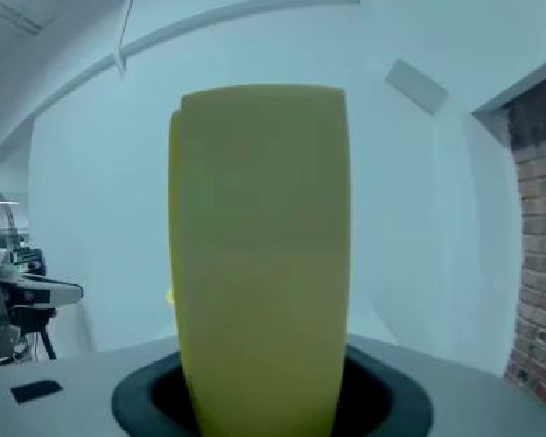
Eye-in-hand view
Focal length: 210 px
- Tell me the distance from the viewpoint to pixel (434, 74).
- Depth: 0.531 m.
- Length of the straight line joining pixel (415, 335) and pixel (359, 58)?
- Around 1.119 m, point to point.
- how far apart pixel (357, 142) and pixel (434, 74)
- Around 0.362 m, point to point.
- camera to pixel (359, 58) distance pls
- It's about 0.709 m away.
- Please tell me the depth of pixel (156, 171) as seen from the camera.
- Roughly 0.828 m.
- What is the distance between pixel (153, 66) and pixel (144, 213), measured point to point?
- ~0.738 m
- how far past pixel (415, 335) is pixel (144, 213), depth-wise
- My estimate is 0.170 m.
